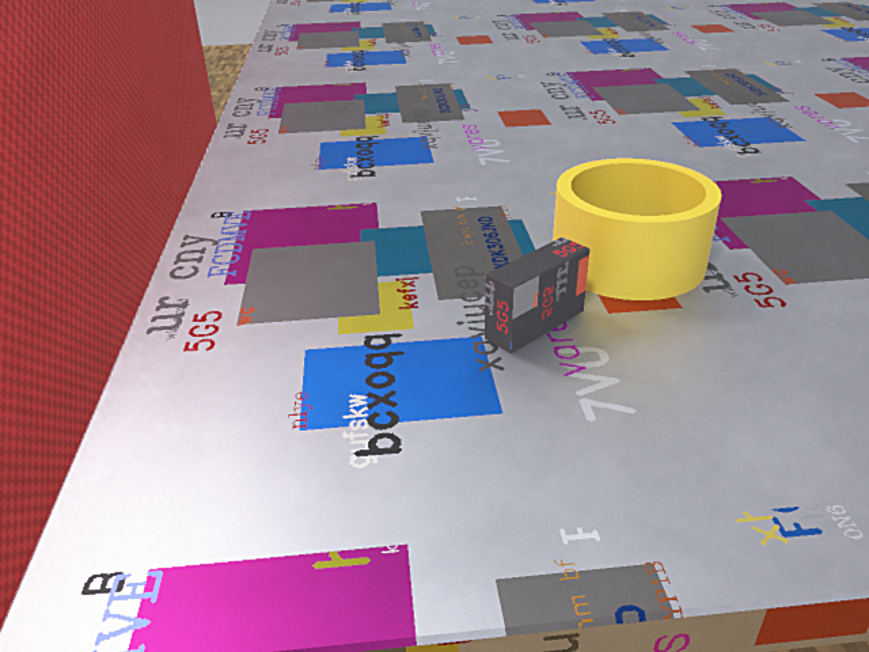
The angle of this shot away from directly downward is 56°.
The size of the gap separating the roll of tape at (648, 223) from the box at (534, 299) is 0.8 inches.
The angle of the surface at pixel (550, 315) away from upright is 0°.
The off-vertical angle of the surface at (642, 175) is 0°.
